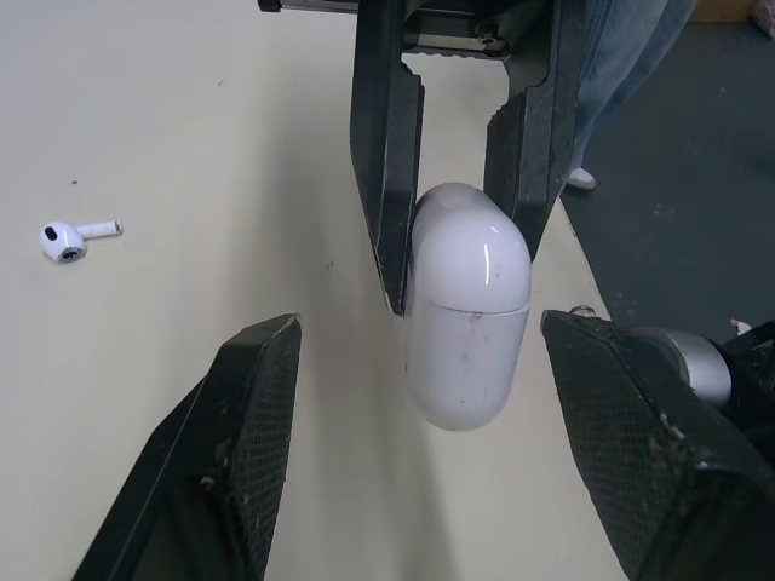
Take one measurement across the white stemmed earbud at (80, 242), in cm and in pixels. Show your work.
True span: about 1.3 cm
Endpoints: (80, 227), (81, 257)
Apparent span = sqrt((81 - 80)^2 + (257 - 227)^2) = 30 px
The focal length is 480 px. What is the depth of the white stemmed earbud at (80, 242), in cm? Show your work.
Distance = focal length * true span / apparent span = 480 * 1.3 / 30 = 20.8 cm
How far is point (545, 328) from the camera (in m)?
0.10
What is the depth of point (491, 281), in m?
0.08
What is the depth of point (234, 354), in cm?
7.6
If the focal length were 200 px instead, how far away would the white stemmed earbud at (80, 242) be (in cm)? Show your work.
Distance = focal length * true span / apparent span = 200 * 1.3 / 30 = 8.7 cm
